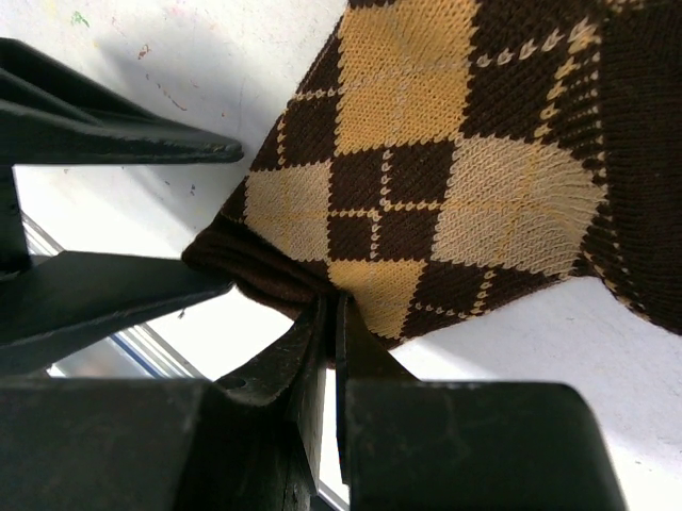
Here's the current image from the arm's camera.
what is distance of pixel (37,141) to the camera
Answer: Approximately 9.7 centimetres.
what is distance of pixel (163,363) to the camera
Answer: Approximately 33.7 centimetres.
what is distance of pixel (289,338) to the camera
Answer: Approximately 10.3 centimetres.
what is distance of pixel (616,269) to the camera
Answer: Approximately 8.0 centimetres.
what is distance of pixel (21,197) to the camera
Answer: Approximately 29.5 centimetres.
what is distance of pixel (663,164) to the camera
Answer: Approximately 6.6 centimetres.
